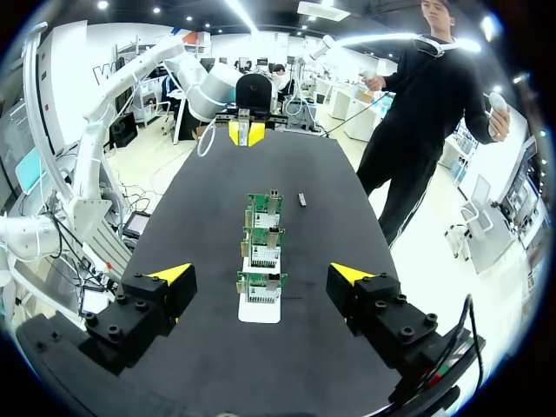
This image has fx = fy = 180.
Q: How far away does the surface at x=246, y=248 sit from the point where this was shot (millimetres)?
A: 314 millimetres.
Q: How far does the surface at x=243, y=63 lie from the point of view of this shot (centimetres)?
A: 214 centimetres.
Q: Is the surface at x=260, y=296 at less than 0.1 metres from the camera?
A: No.
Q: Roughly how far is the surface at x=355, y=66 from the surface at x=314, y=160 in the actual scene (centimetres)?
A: 632 centimetres.
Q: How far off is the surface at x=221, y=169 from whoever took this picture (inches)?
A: 25 inches.
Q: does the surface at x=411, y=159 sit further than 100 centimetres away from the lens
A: No.
